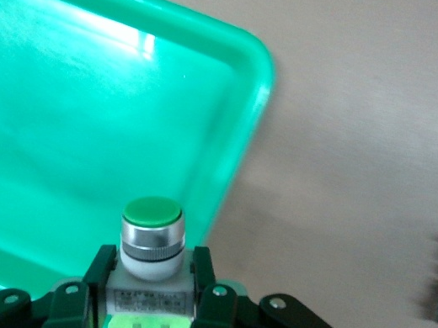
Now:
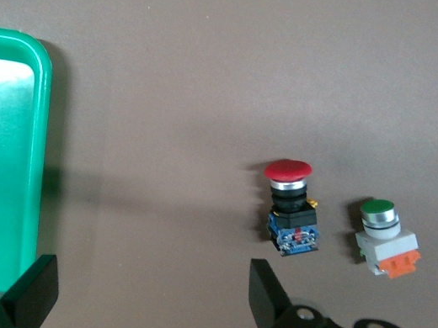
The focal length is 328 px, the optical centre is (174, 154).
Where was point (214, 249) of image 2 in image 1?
[366, 312]
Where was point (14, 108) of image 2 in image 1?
[199, 114]
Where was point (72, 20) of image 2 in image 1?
[299, 27]
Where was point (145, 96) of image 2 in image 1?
[354, 135]
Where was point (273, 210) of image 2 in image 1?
out of view
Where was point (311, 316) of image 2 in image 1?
on the gripper
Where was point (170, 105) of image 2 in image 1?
[379, 151]
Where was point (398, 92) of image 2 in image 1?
out of view
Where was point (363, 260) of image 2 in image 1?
out of view
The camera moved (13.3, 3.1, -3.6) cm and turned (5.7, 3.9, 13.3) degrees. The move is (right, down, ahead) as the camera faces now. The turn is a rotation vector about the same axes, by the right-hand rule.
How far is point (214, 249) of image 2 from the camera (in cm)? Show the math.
In image 1: (366, 312)
Lens distortion: small
With the camera's turn undone = (366, 312) rotated by (-5.7, -3.9, -13.3) degrees = (380, 299)
Parallax in x = 380 - 214 = 166 px
Pixels from centre = 380 - 174 = 206 px
Depth = (focal length * move right - pixels from centre * move ahead) / parallax = (328 * 13.3 - 206 * (-3.6)) / 166 = (4362.4 - (-741.6)) / 166 = 5104 / 166 = 30.7 cm
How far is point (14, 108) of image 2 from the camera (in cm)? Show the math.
In image 1: (199, 114)
Lens distortion: small
With the camera's turn undone = (199, 114) rotated by (-5.7, -3.9, -13.3) degrees = (171, 145)
Parallax in x = 171 - 14 = 157 px
Pixels from centre = 171 - 174 = -3 px
Depth = (focal length * move right - pixels from centre * move ahead) / parallax = (328 * 13.3 - (-3) * (-3.6)) / 157 = (4362.4 - 10.8) / 157 = 4351.6 / 157 = 27.7 cm
